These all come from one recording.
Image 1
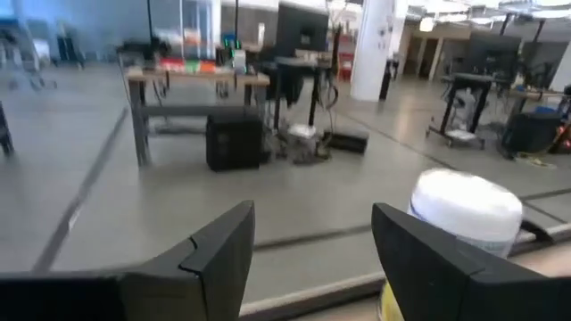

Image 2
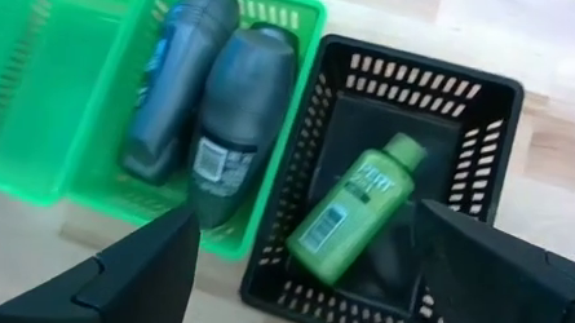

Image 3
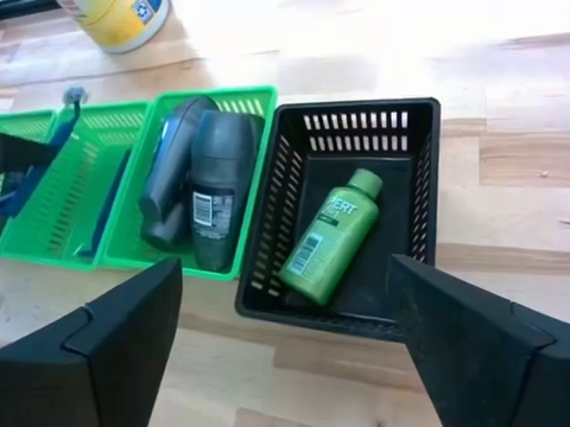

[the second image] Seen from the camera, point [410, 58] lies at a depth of 0.2 m.
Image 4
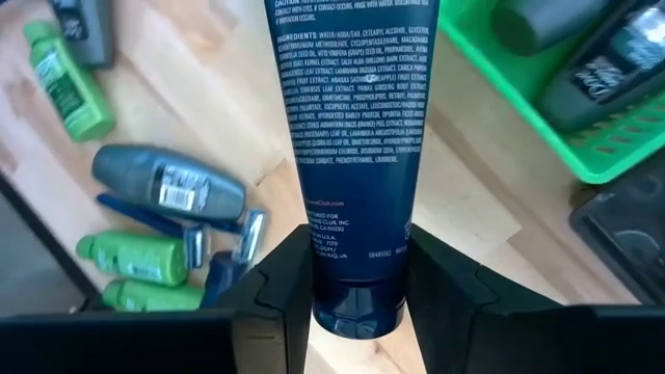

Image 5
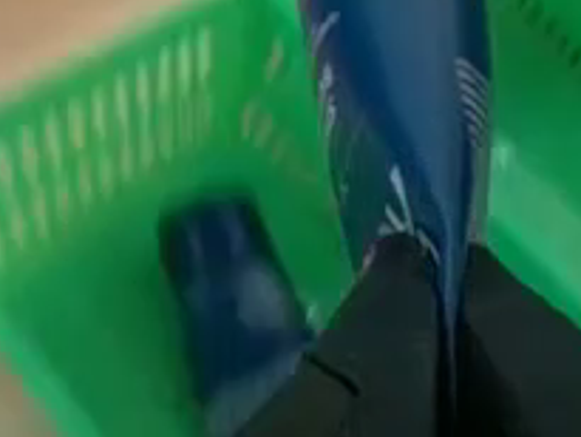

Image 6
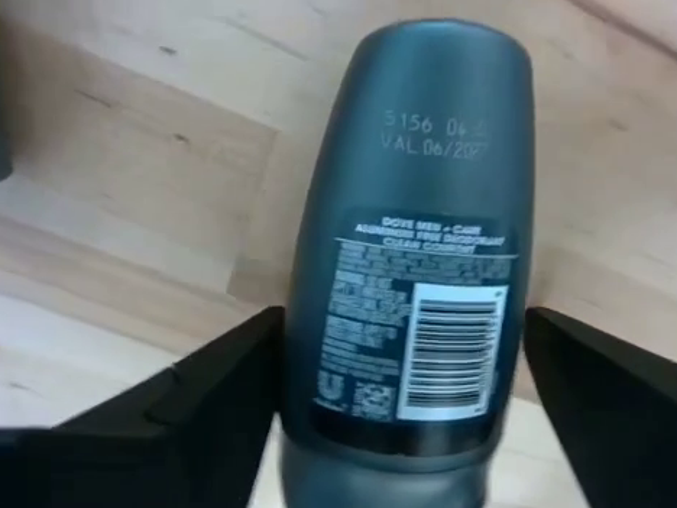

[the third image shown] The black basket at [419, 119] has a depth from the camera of 0.3 m.
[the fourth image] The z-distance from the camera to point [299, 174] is 0.1 m.
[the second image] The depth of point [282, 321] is 0.3 m.
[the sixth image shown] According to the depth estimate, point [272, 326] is 0.1 m from the camera.
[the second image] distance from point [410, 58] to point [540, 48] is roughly 0.1 m
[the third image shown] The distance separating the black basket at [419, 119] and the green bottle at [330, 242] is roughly 0.1 m.
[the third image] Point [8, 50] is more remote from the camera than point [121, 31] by 0.1 m.
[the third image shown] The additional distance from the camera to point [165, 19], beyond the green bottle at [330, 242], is 0.2 m.
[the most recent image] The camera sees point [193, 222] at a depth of 0.1 m.
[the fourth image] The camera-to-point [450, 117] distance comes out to 0.2 m.
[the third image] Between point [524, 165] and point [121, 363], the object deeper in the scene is point [524, 165].
